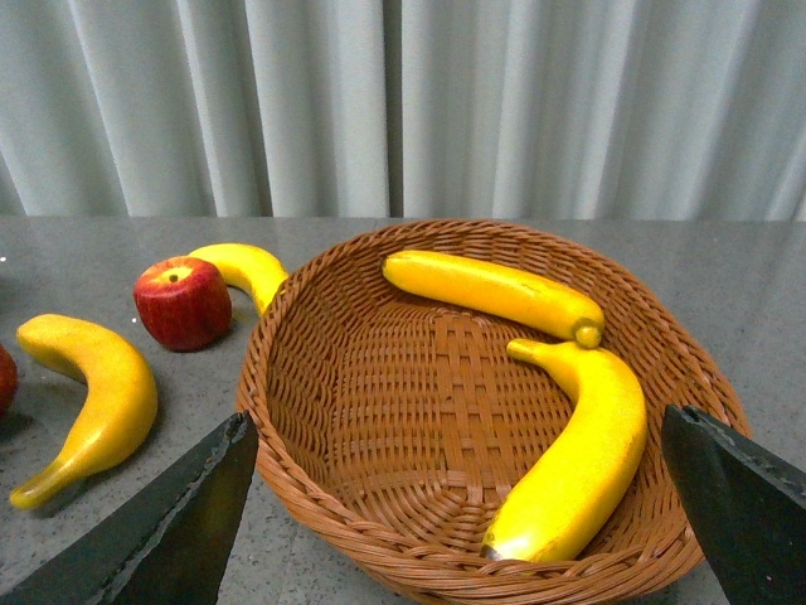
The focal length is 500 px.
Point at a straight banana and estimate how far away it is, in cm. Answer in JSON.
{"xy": [491, 294], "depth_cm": 38.6}
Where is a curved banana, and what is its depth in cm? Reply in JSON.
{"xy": [579, 455], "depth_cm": 23.5}
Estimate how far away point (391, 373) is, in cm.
34.9
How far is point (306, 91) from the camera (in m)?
0.59
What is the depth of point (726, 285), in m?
0.49
